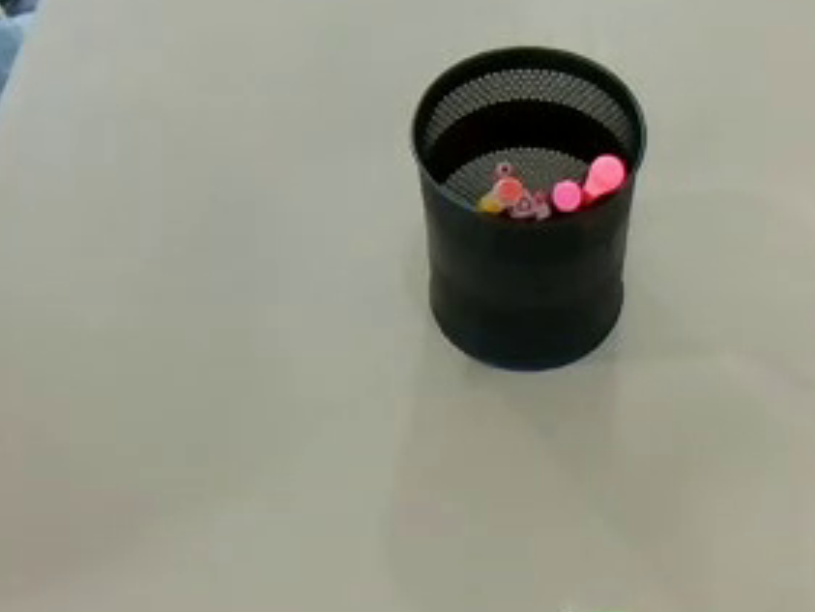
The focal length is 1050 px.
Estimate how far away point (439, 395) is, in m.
0.42
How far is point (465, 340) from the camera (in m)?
0.42
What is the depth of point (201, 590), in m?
0.40
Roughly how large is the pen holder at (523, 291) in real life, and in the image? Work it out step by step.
Real size: about 12.5 cm
Edges: (529, 47), (529, 366)
Apparent size = 366 - 47 = 319 px
